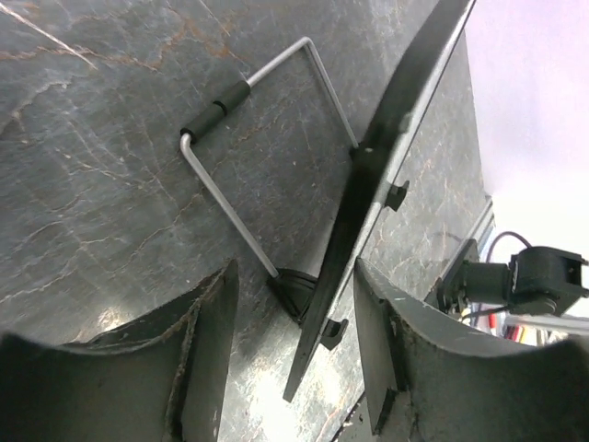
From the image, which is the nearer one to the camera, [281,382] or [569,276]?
[281,382]

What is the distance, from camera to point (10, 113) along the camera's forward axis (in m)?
0.134

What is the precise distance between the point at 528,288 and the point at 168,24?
1.637 ft

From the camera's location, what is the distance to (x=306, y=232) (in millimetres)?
272

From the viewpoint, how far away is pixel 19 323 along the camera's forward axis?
0.134 m

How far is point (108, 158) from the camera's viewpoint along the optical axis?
0.161m

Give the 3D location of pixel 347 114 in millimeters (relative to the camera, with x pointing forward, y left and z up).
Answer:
(322, -42, 96)

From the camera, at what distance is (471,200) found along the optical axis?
658 mm

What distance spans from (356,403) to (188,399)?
0.280m

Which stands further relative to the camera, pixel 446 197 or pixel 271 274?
pixel 446 197

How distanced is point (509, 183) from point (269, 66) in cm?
68.2

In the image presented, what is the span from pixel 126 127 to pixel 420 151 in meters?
0.376

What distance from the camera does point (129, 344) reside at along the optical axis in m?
0.069

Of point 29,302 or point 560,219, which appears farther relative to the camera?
point 560,219

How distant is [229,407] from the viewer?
209 mm

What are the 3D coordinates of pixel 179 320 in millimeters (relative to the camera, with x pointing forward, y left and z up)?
(82, 28, -23)

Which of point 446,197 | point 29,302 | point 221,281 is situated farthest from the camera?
point 446,197

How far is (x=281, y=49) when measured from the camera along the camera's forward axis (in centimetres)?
25.5

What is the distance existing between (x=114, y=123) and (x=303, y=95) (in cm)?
14.9

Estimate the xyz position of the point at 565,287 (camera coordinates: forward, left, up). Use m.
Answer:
(0.448, -0.333, -0.083)

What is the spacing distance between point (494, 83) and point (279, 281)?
2.177ft

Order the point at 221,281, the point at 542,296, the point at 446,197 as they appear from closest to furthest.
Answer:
the point at 221,281 < the point at 542,296 < the point at 446,197

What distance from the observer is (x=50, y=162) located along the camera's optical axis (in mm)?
143
